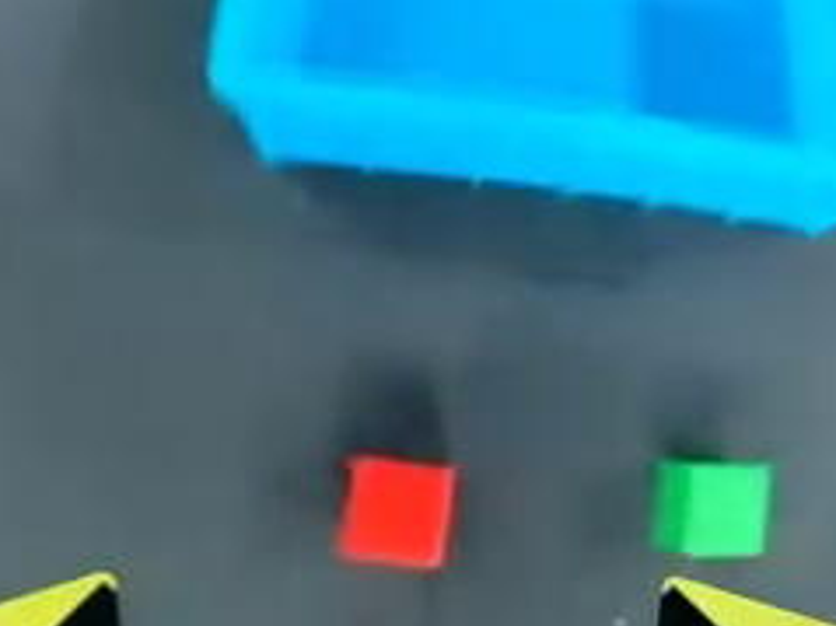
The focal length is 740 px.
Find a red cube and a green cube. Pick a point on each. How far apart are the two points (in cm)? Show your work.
Red cube: at (400, 501), depth: about 21.6 cm
Green cube: at (711, 512), depth: about 21.7 cm
Offset in the image plane: about 10.1 cm
Depth offset = 21.7 - 21.6 = 0.1 cm
Distance = sqrt(offset in the image plane^2 + depth offset^2) = sqrt(10.1^2 + 0.1^2) = 10.1 cm
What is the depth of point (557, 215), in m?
0.260
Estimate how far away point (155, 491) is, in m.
0.241
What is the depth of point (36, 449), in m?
0.241
